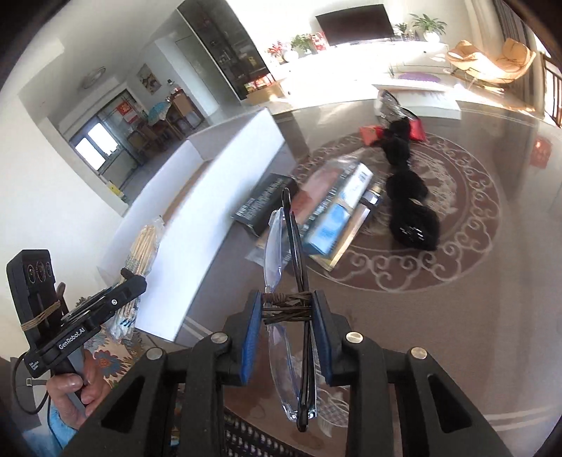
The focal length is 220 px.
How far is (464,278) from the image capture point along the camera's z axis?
0.558 ft

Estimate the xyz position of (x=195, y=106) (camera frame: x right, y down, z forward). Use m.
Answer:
(-1.861, -2.841, 3.627)

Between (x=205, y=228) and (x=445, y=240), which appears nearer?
(x=445, y=240)

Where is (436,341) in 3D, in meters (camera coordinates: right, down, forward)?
(0.147, 0.096, 0.154)

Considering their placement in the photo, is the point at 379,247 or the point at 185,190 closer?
the point at 379,247

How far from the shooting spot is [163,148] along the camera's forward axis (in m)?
3.930

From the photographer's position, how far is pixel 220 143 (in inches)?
21.57

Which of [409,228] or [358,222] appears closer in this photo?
[409,228]

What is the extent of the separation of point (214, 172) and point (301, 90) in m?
2.802

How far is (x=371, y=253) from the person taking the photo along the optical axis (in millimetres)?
240

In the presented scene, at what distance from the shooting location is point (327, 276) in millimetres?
250

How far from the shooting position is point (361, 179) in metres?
0.266

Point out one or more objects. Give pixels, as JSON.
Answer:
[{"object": "glasses", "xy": [288, 281]}]

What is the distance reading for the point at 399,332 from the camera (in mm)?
178

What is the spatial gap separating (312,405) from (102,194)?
3784 millimetres

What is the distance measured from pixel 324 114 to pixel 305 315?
555 millimetres

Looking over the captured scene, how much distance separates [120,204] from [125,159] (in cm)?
208.1

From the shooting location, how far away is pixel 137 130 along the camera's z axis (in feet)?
11.835
